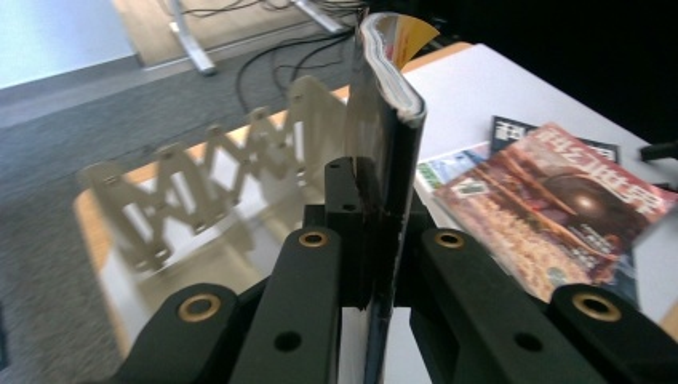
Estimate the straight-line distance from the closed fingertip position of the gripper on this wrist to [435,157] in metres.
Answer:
0.412

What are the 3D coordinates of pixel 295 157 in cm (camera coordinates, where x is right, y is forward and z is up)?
(-5.2, 42.0, 4.1)

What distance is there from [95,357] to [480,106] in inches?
43.86

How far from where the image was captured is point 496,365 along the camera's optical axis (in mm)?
46

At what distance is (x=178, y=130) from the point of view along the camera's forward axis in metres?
1.447

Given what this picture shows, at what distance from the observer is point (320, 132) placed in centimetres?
38.3

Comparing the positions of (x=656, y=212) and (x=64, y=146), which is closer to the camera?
(x=656, y=212)

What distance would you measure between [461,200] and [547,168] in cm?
14.7

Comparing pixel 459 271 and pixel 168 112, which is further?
pixel 168 112

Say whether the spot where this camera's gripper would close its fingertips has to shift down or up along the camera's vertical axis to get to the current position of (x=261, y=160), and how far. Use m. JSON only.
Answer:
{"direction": "up", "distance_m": 0.036}

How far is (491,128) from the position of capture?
0.532 metres

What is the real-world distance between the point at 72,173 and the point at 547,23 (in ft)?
6.191

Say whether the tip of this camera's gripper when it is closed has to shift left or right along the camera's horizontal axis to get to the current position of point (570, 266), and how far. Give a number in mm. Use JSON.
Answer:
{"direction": "right", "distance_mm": 251}

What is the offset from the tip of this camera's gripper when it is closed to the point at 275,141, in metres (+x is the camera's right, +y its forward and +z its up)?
(-0.078, 0.268, 0.057)

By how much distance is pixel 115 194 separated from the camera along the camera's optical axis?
27.9cm

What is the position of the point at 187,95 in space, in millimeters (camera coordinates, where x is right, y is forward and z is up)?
(-692, 1588, 444)

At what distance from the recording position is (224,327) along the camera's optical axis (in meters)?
0.055

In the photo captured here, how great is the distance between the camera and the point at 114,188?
0.276 meters

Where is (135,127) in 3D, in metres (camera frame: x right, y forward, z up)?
(-0.851, 1.443, 0.270)

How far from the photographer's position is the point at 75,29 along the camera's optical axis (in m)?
1.422

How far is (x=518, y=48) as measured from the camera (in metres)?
1.478

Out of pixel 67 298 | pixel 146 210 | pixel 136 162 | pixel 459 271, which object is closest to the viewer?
pixel 459 271

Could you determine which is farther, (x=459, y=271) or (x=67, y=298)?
(x=67, y=298)

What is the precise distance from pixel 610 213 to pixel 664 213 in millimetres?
120

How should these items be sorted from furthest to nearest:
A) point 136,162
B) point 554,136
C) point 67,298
point 136,162 → point 67,298 → point 554,136

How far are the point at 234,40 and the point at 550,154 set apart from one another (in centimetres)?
182.1

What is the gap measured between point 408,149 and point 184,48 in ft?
6.679
